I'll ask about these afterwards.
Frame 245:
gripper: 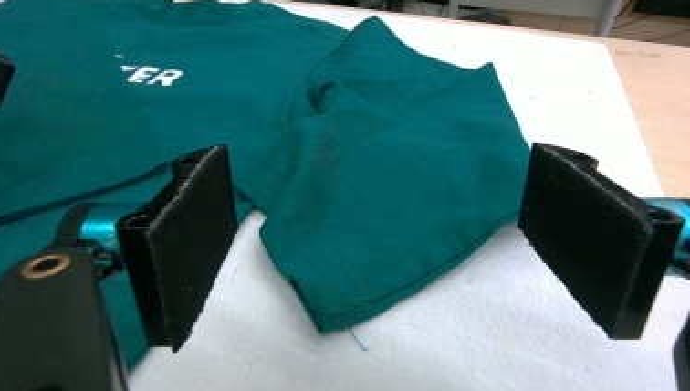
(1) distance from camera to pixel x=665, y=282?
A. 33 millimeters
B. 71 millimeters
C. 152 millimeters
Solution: C
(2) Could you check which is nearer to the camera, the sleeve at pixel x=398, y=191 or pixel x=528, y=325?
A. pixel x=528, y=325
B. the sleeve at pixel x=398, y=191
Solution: A
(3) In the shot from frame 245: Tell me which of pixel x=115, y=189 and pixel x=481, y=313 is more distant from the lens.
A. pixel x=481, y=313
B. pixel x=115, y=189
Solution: B
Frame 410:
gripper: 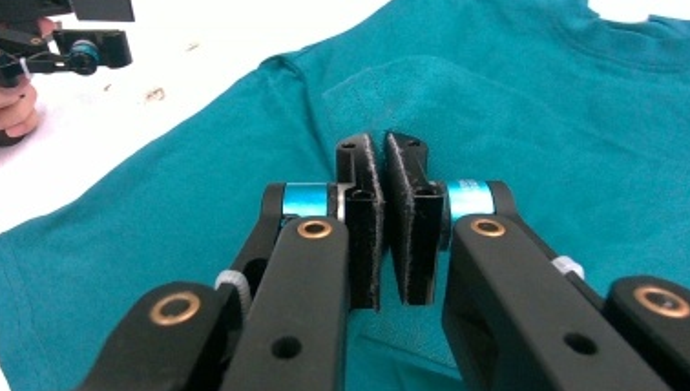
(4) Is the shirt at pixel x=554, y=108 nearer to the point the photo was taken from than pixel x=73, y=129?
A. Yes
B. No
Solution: A
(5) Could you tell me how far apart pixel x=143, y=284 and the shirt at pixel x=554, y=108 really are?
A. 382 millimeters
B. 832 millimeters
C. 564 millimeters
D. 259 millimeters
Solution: D
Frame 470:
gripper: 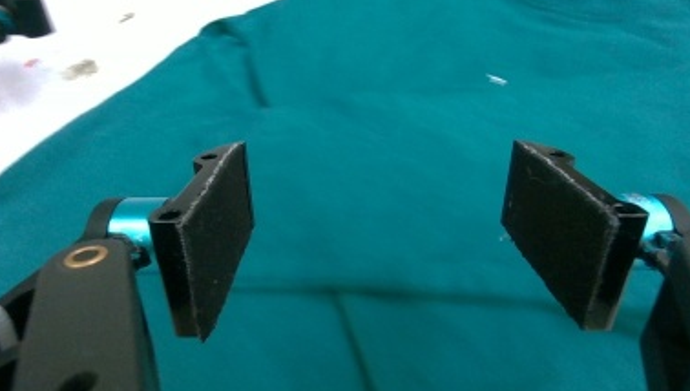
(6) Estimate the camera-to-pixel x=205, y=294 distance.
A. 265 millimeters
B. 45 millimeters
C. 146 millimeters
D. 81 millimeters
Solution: D
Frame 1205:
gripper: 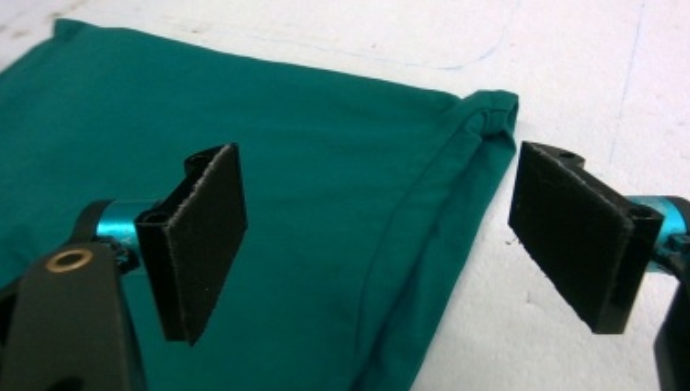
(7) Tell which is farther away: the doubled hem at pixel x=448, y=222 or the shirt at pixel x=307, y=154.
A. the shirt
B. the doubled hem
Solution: A
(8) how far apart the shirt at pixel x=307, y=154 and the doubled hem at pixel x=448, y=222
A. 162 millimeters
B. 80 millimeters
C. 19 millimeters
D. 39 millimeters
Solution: B
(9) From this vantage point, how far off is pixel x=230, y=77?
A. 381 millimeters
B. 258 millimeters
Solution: B
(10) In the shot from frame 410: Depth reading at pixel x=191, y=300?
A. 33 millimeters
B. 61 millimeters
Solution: B
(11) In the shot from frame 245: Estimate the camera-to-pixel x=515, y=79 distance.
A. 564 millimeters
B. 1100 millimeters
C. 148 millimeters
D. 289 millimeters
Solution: D
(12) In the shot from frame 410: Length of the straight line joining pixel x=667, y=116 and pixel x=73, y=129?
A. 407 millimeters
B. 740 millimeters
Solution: A
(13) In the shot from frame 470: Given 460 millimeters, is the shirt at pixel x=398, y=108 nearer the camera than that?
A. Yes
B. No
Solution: A
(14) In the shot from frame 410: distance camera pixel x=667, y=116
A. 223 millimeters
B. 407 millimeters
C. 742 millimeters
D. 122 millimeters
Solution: A
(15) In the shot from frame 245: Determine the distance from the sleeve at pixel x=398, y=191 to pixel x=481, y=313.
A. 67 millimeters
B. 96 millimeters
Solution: A
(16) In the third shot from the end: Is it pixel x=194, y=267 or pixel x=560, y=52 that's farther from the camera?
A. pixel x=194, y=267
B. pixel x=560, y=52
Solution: B
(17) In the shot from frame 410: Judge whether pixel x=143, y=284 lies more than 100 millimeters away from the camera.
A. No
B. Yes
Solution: B
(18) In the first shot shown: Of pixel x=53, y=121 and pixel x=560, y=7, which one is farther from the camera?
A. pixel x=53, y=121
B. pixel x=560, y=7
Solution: B
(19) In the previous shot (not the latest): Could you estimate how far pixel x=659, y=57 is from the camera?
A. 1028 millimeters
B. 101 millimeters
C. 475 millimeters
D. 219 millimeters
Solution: D
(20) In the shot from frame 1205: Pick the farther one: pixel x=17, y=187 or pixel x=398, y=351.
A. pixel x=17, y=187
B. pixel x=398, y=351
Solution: A
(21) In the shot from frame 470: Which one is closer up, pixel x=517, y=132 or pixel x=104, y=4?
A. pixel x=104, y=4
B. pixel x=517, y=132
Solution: B
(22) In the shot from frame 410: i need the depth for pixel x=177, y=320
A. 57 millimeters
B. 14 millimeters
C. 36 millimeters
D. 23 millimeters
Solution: A
